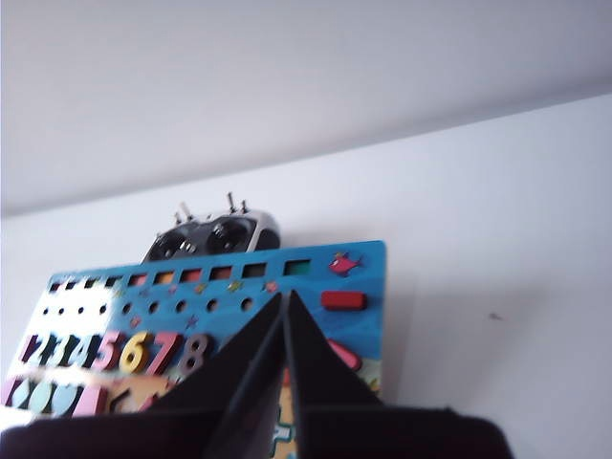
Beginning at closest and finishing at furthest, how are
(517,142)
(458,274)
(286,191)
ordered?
1. (458,274)
2. (517,142)
3. (286,191)

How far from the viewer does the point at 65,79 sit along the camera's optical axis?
0.630m

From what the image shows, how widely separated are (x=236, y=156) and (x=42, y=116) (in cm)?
31.2

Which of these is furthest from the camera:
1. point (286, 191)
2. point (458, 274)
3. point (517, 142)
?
point (286, 191)

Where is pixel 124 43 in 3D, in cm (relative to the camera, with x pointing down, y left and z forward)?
(-24.2, 24.5, 57.4)

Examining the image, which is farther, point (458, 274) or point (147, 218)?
point (147, 218)

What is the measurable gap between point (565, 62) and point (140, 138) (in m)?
0.601

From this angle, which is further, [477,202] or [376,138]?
[376,138]

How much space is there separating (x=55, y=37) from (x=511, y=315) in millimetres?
636

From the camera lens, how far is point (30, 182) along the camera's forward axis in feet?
2.676

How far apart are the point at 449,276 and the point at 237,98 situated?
0.397 metres

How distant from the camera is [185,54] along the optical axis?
57.4 cm

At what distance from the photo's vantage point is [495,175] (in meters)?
0.467

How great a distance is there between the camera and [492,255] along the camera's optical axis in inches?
15.14

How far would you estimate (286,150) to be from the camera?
673 mm

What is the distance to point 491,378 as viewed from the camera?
1.001 ft

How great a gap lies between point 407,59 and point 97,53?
412 millimetres

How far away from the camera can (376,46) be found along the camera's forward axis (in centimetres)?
53.3

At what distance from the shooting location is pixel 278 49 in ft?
1.813

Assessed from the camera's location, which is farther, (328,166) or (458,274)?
(328,166)

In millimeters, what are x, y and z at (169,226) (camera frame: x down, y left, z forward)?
(-3, 210, 646)

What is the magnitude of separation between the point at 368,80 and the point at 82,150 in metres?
0.490

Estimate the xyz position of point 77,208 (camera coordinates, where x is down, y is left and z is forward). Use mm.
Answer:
(-36, 443, 830)
